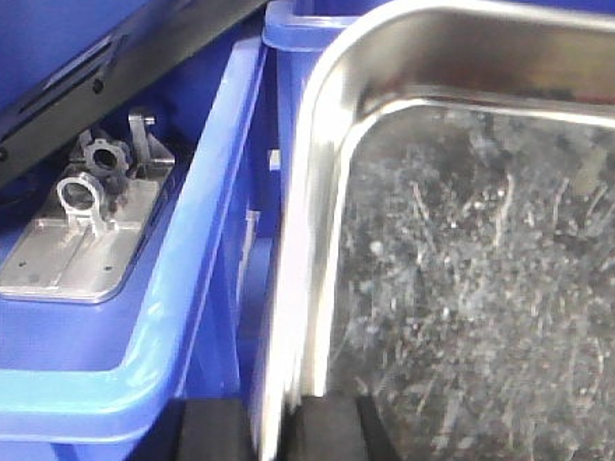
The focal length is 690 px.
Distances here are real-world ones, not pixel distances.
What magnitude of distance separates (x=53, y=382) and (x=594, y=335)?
16.0 cm

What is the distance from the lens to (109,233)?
538 millimetres

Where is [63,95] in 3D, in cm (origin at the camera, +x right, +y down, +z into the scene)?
(-17.6, -9.7, 49.0)

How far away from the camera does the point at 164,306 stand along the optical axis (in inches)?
9.19

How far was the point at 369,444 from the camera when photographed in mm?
99

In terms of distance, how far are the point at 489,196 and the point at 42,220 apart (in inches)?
17.45

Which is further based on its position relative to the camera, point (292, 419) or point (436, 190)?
point (436, 190)

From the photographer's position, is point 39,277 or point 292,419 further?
point 39,277

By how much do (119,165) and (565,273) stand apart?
442 mm

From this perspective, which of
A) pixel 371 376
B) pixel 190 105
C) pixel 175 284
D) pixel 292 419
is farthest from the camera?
pixel 190 105

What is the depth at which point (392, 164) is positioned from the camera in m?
0.20

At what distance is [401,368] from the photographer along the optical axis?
7.42 inches

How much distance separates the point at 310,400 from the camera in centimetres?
10.9

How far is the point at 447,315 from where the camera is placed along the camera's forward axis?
0.19 metres

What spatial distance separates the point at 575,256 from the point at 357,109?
0.246 feet

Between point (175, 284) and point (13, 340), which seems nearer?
point (175, 284)

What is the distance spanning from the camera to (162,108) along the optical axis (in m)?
0.60

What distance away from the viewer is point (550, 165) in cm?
20.8

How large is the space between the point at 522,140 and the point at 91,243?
1.306 ft

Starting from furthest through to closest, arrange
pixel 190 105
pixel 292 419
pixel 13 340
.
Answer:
pixel 190 105 → pixel 13 340 → pixel 292 419

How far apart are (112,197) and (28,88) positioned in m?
0.15

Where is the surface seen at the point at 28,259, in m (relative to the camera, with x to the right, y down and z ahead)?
(-0.214, 0.022, 0.520)

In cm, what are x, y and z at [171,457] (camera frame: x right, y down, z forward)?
(-1.9, 3.2, 9.5)
